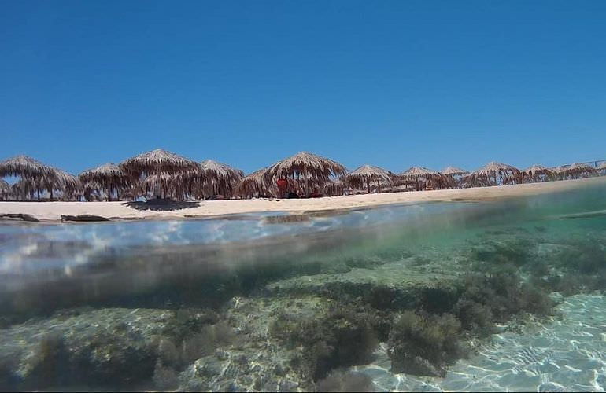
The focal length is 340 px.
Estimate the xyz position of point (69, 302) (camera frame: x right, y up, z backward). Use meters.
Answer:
(-8.40, -3.81, -12.34)

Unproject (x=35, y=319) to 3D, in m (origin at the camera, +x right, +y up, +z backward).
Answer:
(-7.77, -3.57, -9.95)

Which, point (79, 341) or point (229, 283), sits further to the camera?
point (229, 283)

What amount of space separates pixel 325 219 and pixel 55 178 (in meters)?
17.4

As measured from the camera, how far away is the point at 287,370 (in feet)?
18.2

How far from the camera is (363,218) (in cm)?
1433

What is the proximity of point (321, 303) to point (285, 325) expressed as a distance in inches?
62.1

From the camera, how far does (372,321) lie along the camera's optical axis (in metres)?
7.36

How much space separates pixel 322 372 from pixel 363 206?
9.34 metres

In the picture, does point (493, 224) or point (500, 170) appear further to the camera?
point (500, 170)

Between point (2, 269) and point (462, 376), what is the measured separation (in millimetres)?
13597

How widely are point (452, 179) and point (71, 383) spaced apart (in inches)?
1234

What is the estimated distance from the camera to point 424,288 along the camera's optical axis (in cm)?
946

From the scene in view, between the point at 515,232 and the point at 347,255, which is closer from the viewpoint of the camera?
the point at 347,255

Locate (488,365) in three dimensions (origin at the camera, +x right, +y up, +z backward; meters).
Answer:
(3.05, -2.79, -5.64)

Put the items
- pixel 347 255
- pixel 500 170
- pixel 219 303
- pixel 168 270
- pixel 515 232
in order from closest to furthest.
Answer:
1. pixel 219 303
2. pixel 168 270
3. pixel 347 255
4. pixel 515 232
5. pixel 500 170

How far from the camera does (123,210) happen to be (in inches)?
510

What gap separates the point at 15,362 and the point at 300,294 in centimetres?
656

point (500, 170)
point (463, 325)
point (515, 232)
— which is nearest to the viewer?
point (463, 325)

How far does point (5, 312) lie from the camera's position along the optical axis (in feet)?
37.6

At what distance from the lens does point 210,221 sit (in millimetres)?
12375

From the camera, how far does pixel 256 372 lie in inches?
217

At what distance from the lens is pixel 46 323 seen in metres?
9.26
